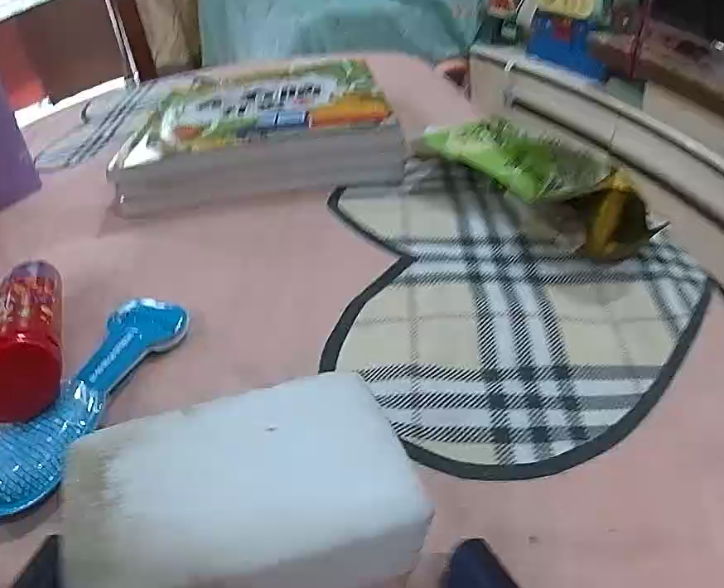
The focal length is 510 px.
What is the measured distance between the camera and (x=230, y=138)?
0.865ft

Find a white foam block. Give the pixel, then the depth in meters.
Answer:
(243, 495), 0.098 meters

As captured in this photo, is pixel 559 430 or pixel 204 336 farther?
pixel 204 336

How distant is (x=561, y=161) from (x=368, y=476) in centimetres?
17.5

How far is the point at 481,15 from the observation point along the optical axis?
1402 millimetres

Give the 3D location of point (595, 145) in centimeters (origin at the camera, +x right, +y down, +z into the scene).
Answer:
(57.6, -38.2, 112.6)

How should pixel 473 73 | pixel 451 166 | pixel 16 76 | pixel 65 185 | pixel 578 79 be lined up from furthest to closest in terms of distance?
1. pixel 16 76
2. pixel 473 73
3. pixel 578 79
4. pixel 65 185
5. pixel 451 166

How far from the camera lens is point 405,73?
439 mm

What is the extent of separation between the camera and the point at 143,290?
0.682 feet

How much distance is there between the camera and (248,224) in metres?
0.242

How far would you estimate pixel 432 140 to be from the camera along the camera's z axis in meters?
0.244

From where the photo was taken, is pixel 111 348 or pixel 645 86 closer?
pixel 111 348

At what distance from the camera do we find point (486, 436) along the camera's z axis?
143 mm

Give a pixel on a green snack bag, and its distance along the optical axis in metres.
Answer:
[534, 163], 0.227 metres

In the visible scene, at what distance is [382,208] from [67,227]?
18.3cm

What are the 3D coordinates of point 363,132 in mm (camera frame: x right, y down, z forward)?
(3, -85, 258)

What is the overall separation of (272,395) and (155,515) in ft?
0.133

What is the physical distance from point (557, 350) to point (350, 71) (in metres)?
0.283

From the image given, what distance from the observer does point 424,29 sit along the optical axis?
1.395m

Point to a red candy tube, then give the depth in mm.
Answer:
(21, 338), 130 mm

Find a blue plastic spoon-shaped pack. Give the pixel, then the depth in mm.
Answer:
(79, 412), 140 mm
